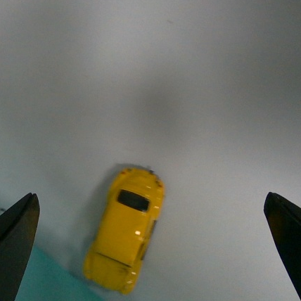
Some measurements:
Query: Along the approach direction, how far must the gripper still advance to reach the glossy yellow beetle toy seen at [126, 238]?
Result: Something like 2.5 inches.
